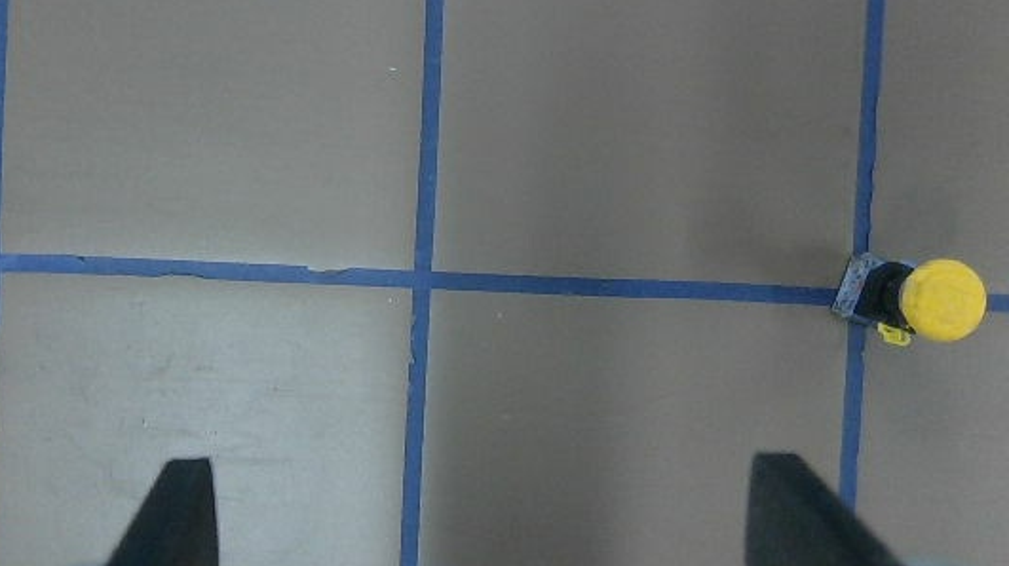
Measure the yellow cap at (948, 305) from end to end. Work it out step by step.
Actual size ~ 3.8 cm
Endpoints: (914, 271), (973, 330)
Apparent size = sqrt((973 - 914)**2 + (330 - 271)**2) = 83 px
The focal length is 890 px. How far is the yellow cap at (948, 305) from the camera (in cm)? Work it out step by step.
Distance from the camera = focal length * actual size / apparent size = 890 * 3.8 / 83 = 40.7 cm
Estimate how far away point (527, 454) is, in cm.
48.8
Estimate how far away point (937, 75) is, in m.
0.481
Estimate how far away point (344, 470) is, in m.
0.489
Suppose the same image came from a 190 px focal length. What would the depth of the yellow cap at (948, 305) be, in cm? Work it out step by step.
Distance from the camera = focal length * actual size / apparent size = 190 * 3.8 / 83 = 8.7 cm
